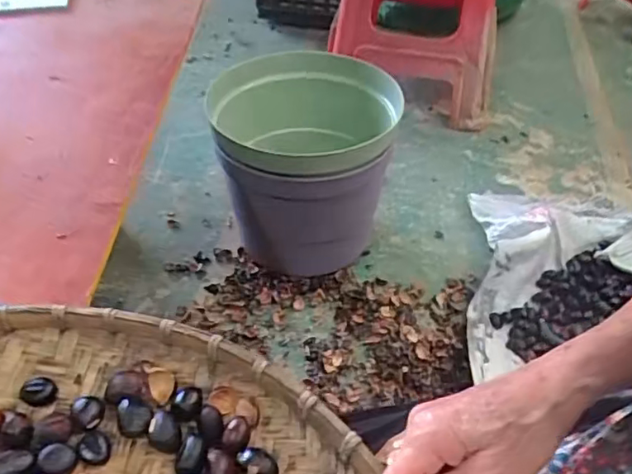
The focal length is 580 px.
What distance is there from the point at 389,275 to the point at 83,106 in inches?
22.49

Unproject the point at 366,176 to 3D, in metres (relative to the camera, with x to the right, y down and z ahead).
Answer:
(0.074, -0.089, 0.848)

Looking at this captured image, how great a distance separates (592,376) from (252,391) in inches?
8.66

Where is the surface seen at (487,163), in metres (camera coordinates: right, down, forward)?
(0.366, -0.157, 1.237)

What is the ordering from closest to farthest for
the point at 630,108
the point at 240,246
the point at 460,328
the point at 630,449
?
the point at 630,449 < the point at 460,328 < the point at 240,246 < the point at 630,108

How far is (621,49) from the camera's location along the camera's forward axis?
1.50 meters

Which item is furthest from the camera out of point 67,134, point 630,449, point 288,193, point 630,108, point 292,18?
point 292,18

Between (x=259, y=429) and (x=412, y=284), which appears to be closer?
(x=259, y=429)

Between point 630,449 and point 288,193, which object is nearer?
point 630,449

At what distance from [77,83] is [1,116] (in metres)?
0.10

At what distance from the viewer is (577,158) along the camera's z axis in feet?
4.07

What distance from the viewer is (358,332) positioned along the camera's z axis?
0.94 m

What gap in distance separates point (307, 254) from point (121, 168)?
0.39 m

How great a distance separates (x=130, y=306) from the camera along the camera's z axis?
964 mm

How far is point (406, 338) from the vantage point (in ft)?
3.03

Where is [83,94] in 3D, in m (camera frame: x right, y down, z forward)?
(-0.292, -0.179, 0.715)

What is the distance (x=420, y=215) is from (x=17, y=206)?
2.431 ft

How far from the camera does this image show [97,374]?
414 millimetres

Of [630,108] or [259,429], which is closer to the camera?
[259,429]

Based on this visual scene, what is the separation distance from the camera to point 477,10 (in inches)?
48.19

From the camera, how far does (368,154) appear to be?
2.676 ft

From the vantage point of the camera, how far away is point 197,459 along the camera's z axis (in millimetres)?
375

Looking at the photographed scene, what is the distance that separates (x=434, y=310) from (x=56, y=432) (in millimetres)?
700
